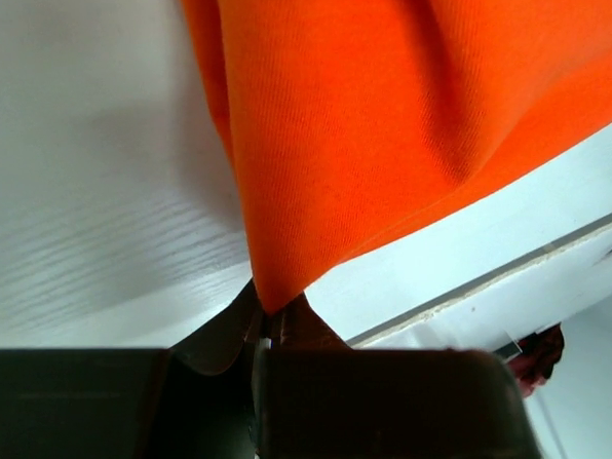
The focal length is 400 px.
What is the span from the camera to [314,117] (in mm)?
96

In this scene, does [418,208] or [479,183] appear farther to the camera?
[479,183]

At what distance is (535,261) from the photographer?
369 mm

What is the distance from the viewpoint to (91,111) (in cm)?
8.6

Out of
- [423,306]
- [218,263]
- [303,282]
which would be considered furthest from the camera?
[423,306]

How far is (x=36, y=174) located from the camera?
0.092m

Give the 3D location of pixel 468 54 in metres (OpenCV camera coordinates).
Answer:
(0.042, -0.045, 0.105)

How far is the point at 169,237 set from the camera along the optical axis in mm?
130

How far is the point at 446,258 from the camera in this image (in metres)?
0.265

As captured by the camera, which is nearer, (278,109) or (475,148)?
(278,109)

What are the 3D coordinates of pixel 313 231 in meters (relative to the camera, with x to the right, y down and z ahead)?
(0.002, 0.001, 0.119)

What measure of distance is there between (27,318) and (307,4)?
0.130m

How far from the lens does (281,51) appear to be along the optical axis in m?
0.082

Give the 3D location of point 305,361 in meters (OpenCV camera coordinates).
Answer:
(0.000, 0.011, 0.034)

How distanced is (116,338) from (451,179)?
14.5 cm

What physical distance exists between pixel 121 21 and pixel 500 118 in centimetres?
10.5

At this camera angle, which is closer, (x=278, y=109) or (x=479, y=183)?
(x=278, y=109)

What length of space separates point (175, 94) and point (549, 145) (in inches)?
5.83

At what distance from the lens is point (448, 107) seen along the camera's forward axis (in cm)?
11.7

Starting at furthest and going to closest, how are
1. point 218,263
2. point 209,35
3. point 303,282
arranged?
point 218,263, point 303,282, point 209,35

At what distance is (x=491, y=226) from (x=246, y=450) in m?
0.226

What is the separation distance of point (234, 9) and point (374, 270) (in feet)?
0.569

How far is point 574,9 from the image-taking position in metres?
0.115
